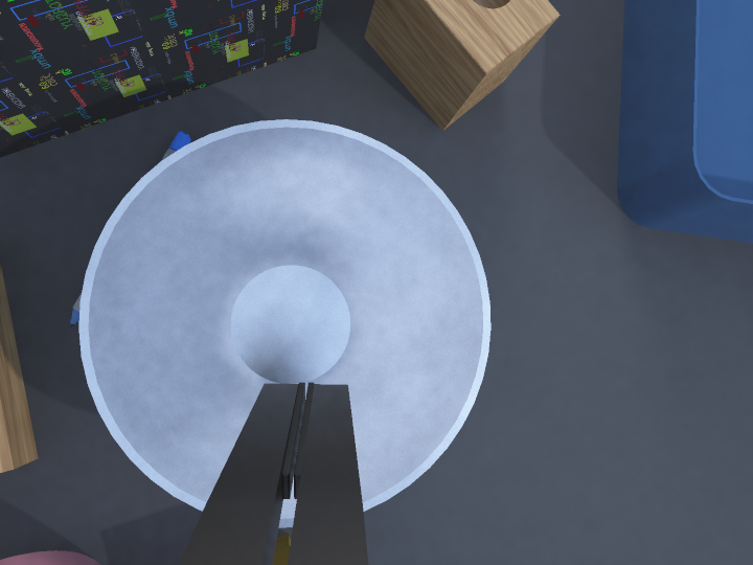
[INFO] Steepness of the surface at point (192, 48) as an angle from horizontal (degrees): 90°
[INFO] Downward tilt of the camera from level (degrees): 78°
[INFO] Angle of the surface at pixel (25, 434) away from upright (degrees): 0°
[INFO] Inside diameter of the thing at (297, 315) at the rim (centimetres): 15.6 centimeters
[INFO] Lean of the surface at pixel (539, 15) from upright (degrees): 90°
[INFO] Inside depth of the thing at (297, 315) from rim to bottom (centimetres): 7.1 centimeters
